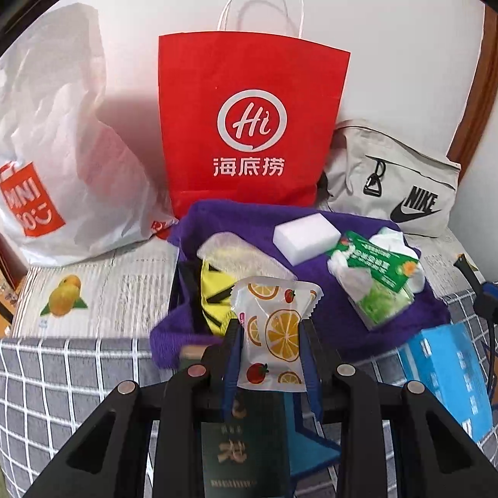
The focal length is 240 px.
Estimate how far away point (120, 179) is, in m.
0.226
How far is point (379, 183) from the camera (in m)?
0.340
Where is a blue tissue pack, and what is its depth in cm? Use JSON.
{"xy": [441, 357], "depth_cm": 18.7}
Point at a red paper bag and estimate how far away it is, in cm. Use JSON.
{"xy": [249, 104], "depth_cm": 22.9}
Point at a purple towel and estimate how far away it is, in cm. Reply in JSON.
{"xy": [338, 324], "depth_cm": 26.1}
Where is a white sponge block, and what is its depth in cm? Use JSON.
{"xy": [302, 239], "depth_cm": 29.8}
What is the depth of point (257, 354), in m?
0.116
